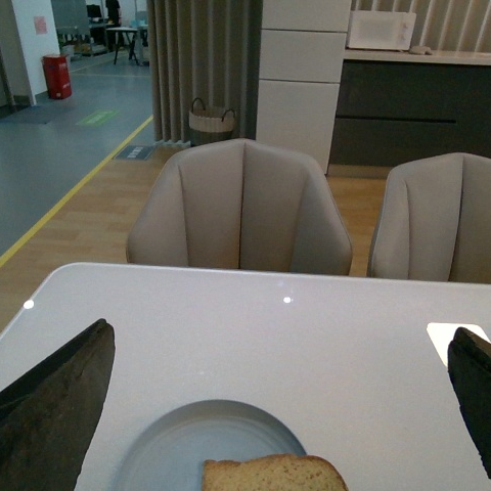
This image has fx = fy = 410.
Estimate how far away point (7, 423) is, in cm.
6.5
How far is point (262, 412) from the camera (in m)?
0.461
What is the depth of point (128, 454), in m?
0.416
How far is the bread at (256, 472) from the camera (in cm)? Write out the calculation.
Physical span ≈ 12.9 cm
Opposite edges: (204, 472), (338, 472)
Span in the image = 338 − 204 = 134 px
Depth = focal length × physical span ÷ span in the image = 410 × 12.9 ÷ 134 = 39.5 cm
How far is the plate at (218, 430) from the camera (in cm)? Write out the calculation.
Physical span ≈ 17.3 cm
Opposite edges: (118, 472), (276, 419)
Span in the image = √((276 − 118)² + (472 − 419)²) = 167 px
Depth = focal length × physical span ÷ span in the image = 410 × 17.3 ÷ 167 = 42.5 cm
